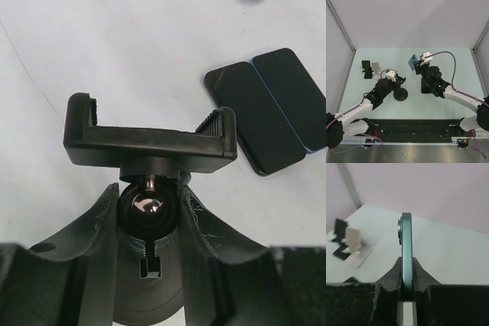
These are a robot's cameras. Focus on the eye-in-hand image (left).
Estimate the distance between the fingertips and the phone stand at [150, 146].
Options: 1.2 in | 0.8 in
1.2 in

